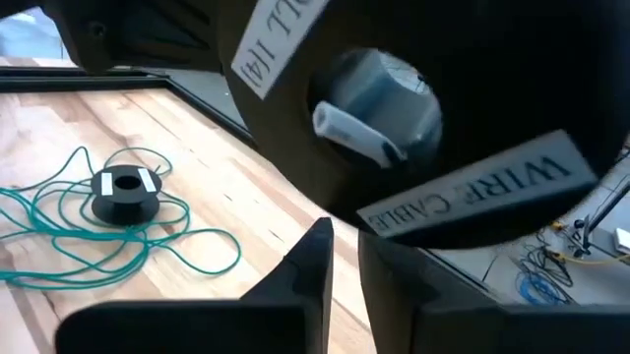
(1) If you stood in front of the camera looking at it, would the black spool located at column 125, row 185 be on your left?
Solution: no
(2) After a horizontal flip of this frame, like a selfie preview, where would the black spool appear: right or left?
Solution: right
